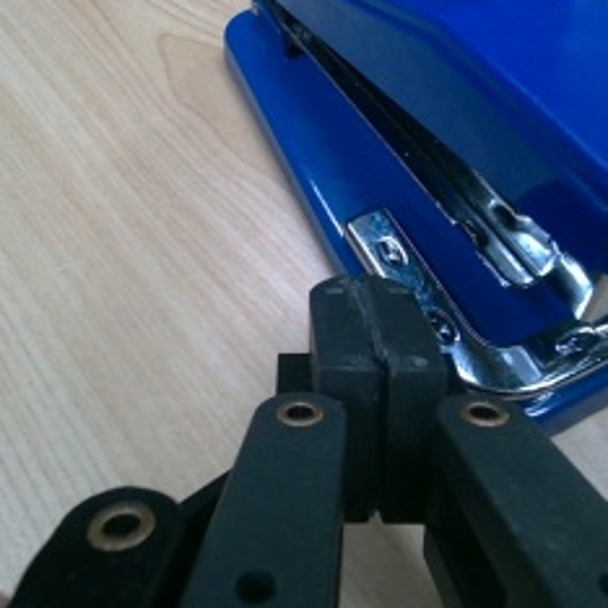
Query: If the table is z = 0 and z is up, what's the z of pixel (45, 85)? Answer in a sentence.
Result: It's 0.0 cm up.
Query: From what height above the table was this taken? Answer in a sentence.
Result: The camera is at 10.5 cm.
